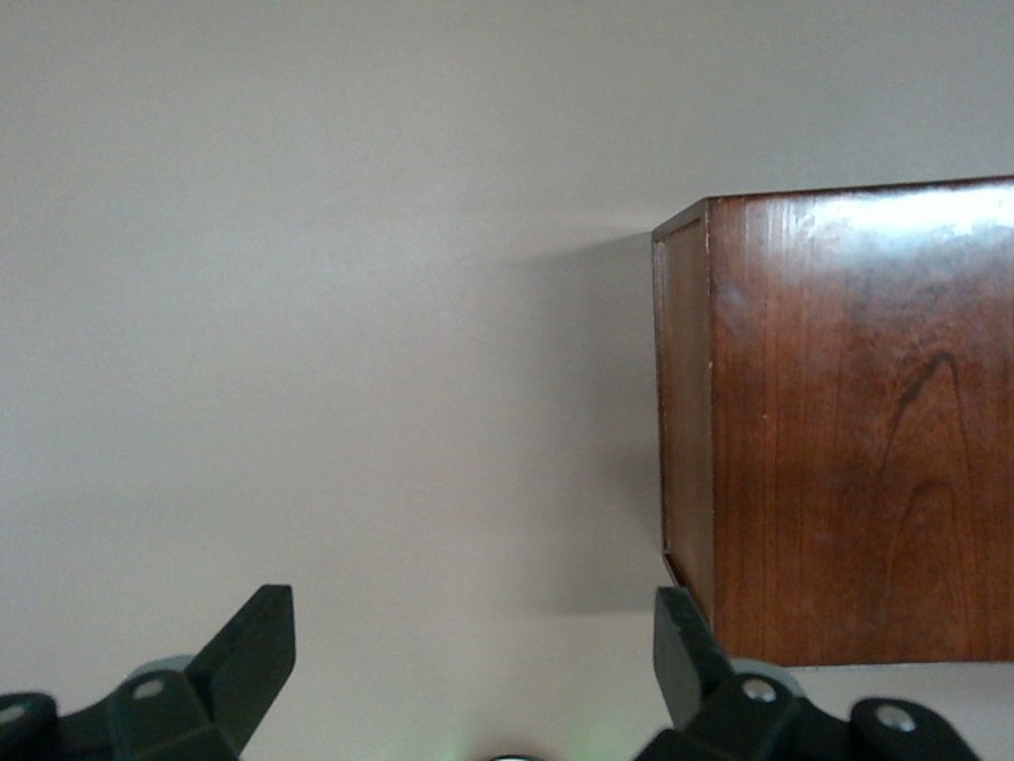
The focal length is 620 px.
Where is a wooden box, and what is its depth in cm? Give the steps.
Position in the image: (835, 324)
Opposite edges: (832, 191), (843, 663)
Apparent span = sqrt((843 - 832)^2 + (663 - 191)^2) = 472 px
Actual span: about 33.9 cm
Distance = focal length * actual span / apparent span = 620 * 33.9 / 472 = 44.5 cm
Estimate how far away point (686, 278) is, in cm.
48.0
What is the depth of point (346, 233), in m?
0.638
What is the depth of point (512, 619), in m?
0.687
